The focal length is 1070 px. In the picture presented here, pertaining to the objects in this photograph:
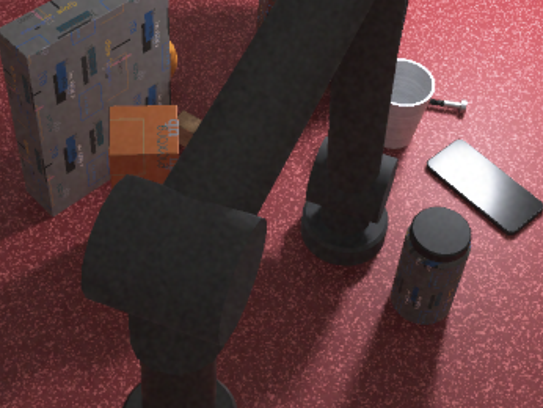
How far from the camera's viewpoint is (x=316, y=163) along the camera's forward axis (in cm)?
118.0

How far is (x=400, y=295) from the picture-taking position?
1196mm

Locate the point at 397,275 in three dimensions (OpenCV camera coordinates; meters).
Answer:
(0.140, 0.079, 1.189)

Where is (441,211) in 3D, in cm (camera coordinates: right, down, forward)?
(18.2, 0.8, 114.4)

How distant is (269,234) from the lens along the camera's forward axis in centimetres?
128.4

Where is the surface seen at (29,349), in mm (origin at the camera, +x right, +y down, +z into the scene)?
(-262, 156, 1176)

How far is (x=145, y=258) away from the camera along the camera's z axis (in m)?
0.600

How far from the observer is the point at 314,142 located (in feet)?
4.513

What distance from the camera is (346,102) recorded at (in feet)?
3.315

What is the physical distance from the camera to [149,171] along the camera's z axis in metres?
1.103

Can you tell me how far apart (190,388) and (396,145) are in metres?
0.742

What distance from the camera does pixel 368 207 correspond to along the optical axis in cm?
117.8

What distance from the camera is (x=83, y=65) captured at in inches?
44.89
